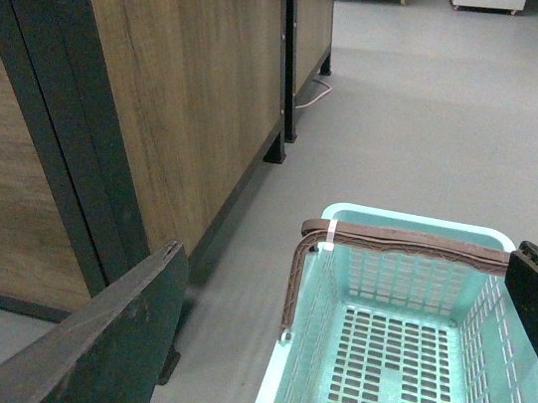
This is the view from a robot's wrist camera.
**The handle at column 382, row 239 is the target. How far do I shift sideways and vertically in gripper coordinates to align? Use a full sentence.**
The gripper should go 3.1 inches to the right and 9.4 inches down.

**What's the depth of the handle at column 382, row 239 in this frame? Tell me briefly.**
Close to 18.7 inches.

